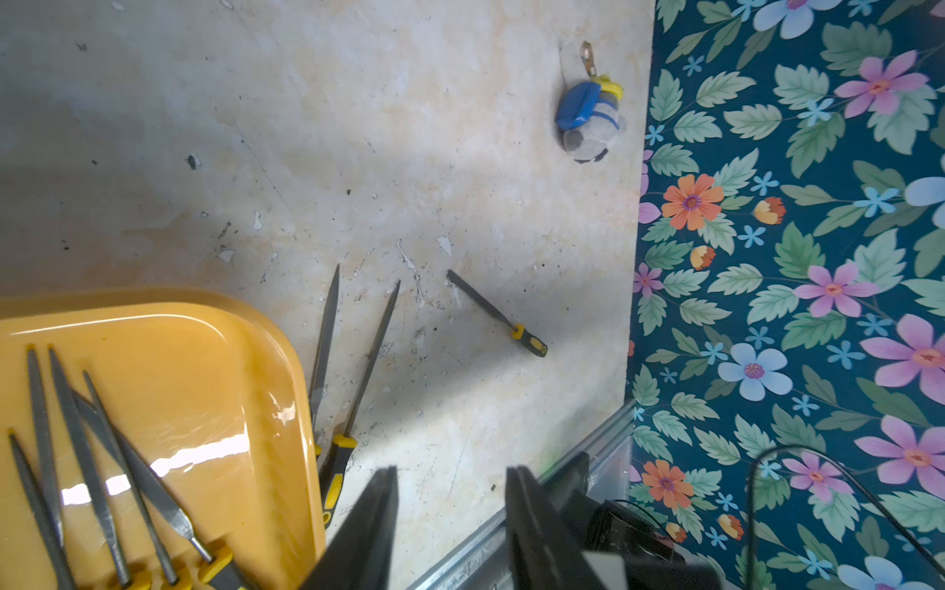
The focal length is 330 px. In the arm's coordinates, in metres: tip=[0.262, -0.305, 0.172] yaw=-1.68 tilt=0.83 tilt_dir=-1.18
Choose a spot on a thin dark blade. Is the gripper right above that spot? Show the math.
Thin dark blade: pixel (392, 302)
Where the gripper would land: (460, 482)
Gap right in the image ≈ 0.079 m, after correcting for the viewing angle (in raw pixels, the point is left of the landing spot)
Gap up in the image ≈ 0.027 m
Image right, in the arm's axes = (cos(yaw), sin(yaw)) = (cos(-1.68), sin(-1.68)) = (-0.109, -0.994)
Image up, in the arm's axes = (-sin(yaw), cos(yaw)) = (0.994, -0.109)
Move = gap right × image right + gap up × image up = 0.079 × (-0.109, -0.994) + 0.027 × (0.994, -0.109) = (0.018, -0.081) m
Target = tip + move = (0.262, -0.305) + (0.018, -0.081) = (0.280, -0.386) m
Length of the move = √(0.018² + (-0.081)²) = 0.083 m
Lined up (within 0.02 m)? 0.083 ≥ 0.02, so no
